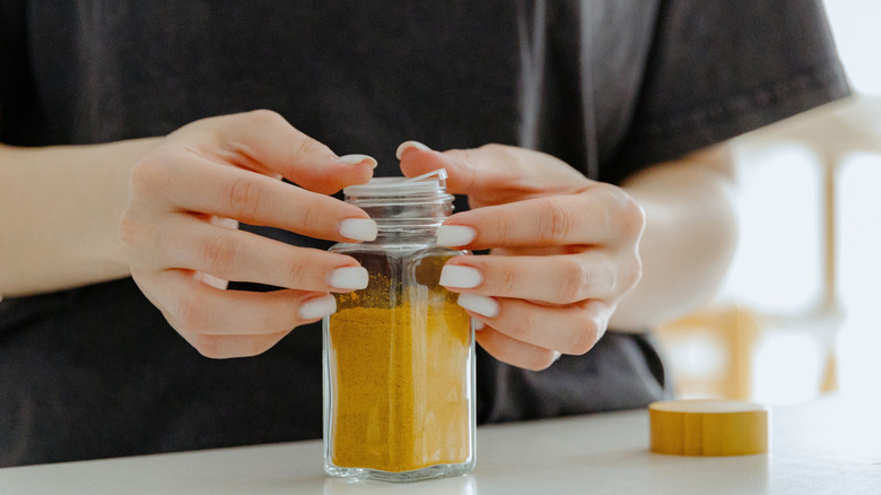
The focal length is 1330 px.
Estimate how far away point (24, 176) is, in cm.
50.1
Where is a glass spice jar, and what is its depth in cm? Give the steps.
Position in the image: (400, 346)
Opposite edges: (395, 479), (404, 179)
Size in the image = √((404 - 395)² + (479 - 179)²) = 300 px
Real size ≈ 9.9 cm
Depth = focal length · real size / size in the image = 1330 · 9.9 / 300 = 43.9 cm
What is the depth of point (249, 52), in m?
0.550
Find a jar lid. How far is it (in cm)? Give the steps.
Position in the image: (708, 427)
Opposite edges: (651, 426), (767, 428)
Size in the image = √((767 - 651)² + (428 - 426)²) = 116 px
Real size ≈ 4.2 cm
Depth = focal length · real size / size in the image = 1330 · 4.2 / 116 = 48.2 cm
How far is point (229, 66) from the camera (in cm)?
55.1
